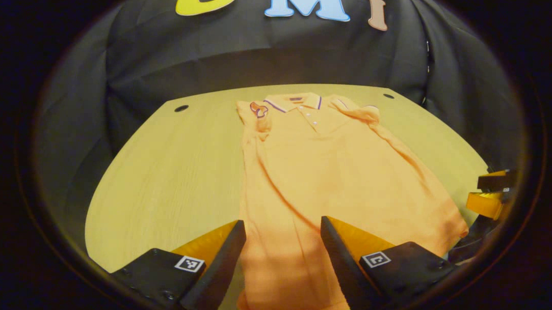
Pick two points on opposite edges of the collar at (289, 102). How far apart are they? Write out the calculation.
True size ~ 15.7 cm
Edges: (270, 104), (321, 100)
Size in the image = sqrt((321 - 270)**2 + (104 - 100)**2) = 51 px
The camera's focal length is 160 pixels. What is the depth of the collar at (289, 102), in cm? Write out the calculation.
Depth = focal length * true size / size in the image = 160 * 15.7 / 51 = 49.3 cm
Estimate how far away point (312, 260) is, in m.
0.14
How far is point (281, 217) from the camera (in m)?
0.20
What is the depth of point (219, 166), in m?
0.28
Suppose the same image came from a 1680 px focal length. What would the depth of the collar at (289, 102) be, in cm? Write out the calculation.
Depth = focal length * true size / size in the image = 1680 * 15.7 / 51 = 517.2 cm
